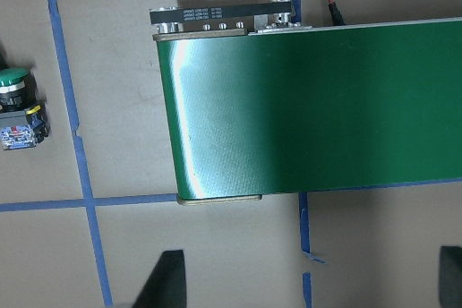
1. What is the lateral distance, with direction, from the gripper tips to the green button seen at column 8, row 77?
left 270 mm
